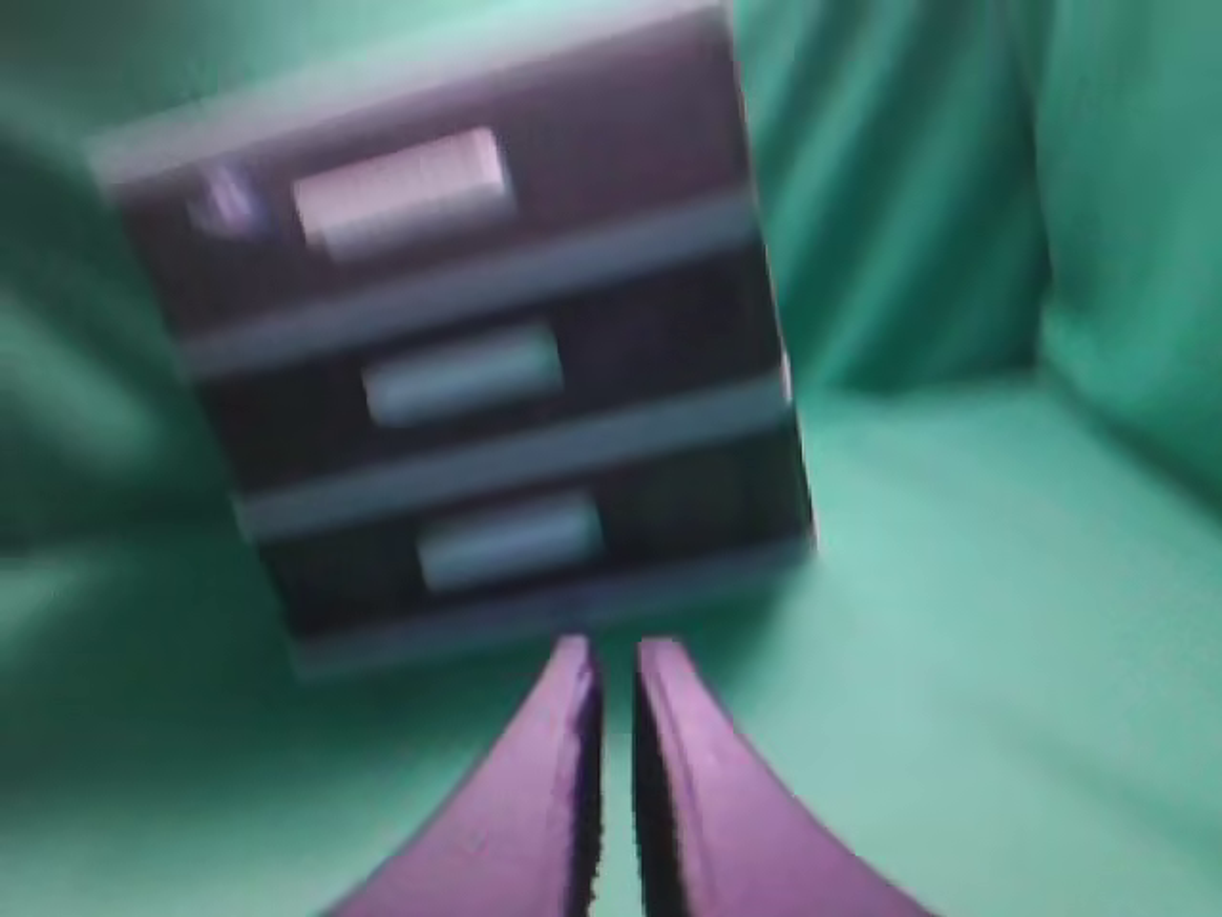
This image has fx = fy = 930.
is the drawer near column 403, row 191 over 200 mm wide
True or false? False
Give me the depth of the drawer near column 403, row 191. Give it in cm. 46.9 cm
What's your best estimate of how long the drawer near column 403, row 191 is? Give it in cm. 31.8 cm
